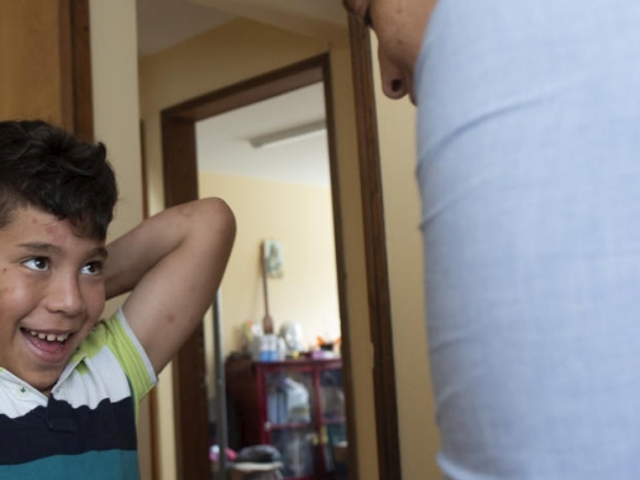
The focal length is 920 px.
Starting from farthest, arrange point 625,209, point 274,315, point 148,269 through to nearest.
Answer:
point 274,315, point 148,269, point 625,209

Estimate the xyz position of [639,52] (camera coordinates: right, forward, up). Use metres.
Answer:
(0.15, 0.45, 0.09)

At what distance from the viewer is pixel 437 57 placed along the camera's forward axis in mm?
499

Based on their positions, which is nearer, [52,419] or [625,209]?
[625,209]

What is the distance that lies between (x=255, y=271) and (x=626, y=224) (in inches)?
286

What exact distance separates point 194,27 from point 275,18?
80 centimetres

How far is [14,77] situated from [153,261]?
3.83 feet

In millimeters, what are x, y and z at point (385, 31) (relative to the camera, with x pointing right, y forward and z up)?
(53, 743, 169)

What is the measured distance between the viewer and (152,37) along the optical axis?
4252mm

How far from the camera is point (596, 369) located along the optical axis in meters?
0.44

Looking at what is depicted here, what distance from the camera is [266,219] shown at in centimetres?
787

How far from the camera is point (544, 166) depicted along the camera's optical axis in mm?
448

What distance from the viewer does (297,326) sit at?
769 centimetres

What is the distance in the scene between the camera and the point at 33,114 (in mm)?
2462

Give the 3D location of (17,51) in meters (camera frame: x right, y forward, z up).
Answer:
(-0.84, 2.46, 0.52)

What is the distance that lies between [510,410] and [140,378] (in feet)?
3.29

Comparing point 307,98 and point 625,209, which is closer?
point 625,209

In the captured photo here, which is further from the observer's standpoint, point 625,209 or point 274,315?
point 274,315

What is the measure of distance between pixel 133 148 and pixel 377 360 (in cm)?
124

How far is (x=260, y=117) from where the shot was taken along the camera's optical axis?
599 centimetres

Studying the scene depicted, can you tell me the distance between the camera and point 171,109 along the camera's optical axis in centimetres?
435

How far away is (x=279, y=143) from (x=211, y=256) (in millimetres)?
5301

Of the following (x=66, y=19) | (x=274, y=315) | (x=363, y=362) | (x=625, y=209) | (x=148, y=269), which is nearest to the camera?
(x=625, y=209)
